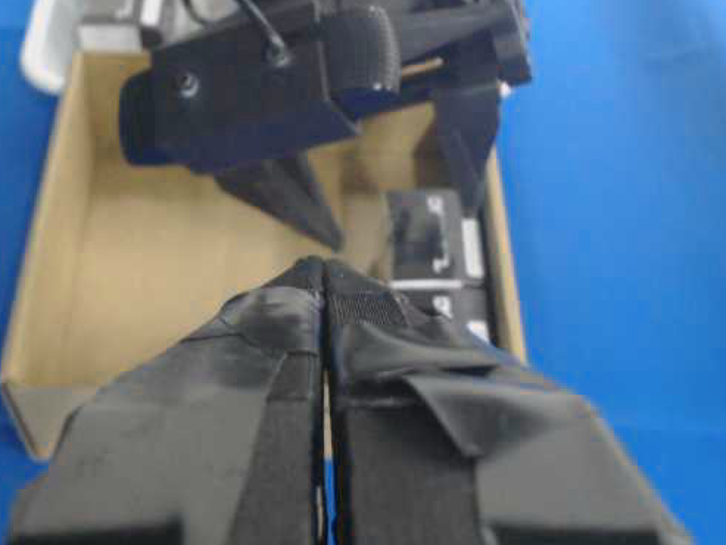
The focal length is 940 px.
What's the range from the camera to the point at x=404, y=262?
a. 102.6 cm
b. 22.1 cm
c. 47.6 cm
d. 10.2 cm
c
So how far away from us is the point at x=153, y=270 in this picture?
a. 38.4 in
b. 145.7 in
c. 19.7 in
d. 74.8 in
c
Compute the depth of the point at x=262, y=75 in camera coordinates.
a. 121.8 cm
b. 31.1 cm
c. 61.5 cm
b
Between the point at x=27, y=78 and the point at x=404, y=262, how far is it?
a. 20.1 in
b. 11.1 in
b
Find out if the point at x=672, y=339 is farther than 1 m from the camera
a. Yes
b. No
b
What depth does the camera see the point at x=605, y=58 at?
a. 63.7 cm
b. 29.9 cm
a
